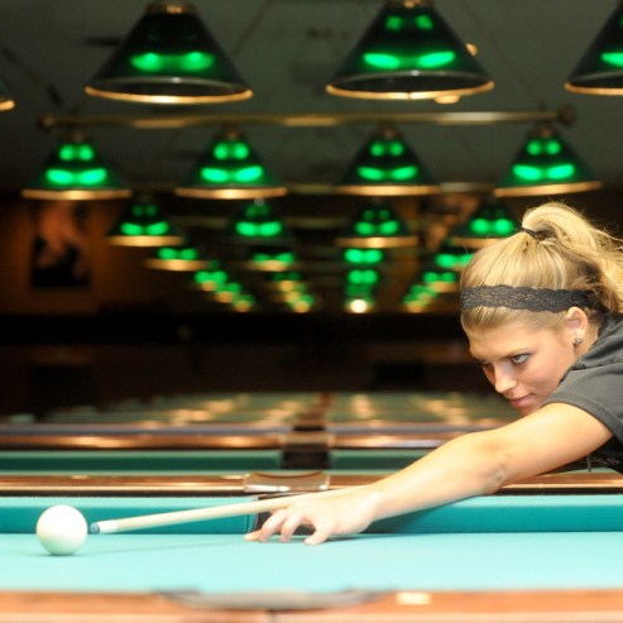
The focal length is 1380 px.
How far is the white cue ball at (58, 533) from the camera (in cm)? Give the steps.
Edge pixels: (35, 530), (88, 530)
Real size ≈ 8.5 cm
Size in the image = 88 - 35 = 53 px
Depth = focal length × real size / size in the image = 1380 × 8.5 / 53 = 221.3 cm
